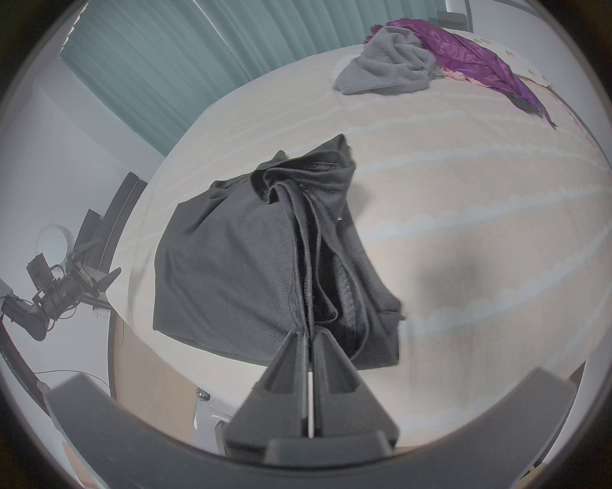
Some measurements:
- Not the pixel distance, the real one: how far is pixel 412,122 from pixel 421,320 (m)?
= 0.230
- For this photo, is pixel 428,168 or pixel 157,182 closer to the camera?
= pixel 428,168
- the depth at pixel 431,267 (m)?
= 0.104
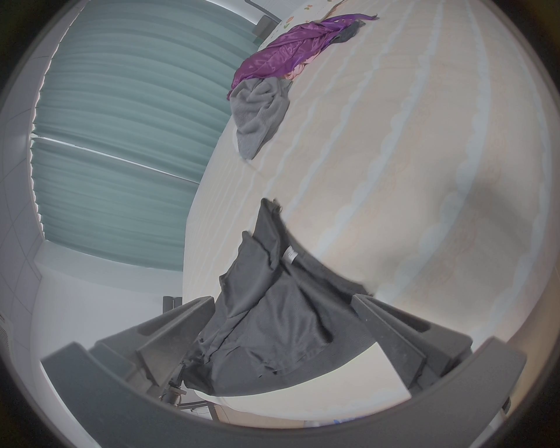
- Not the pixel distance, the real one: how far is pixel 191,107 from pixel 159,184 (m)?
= 0.860
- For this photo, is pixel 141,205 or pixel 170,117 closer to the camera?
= pixel 170,117
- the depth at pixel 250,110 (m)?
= 0.290
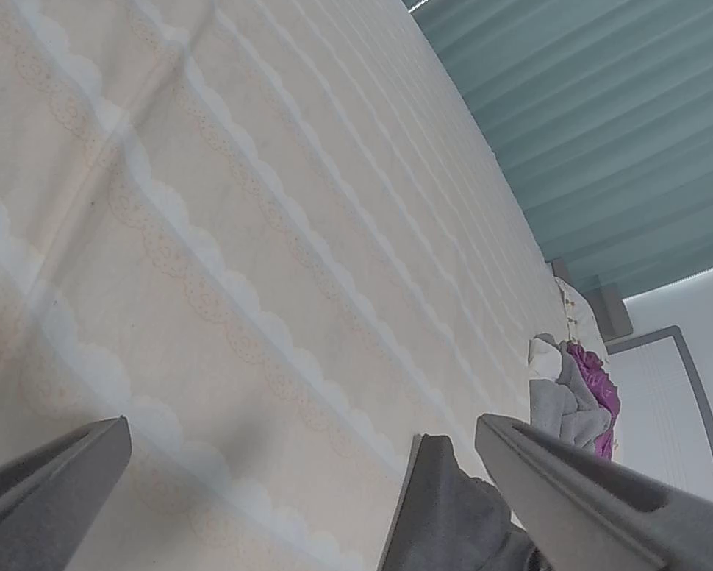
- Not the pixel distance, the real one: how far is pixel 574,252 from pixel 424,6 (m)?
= 1.321
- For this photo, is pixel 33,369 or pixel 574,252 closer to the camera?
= pixel 33,369
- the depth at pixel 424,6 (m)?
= 1.257
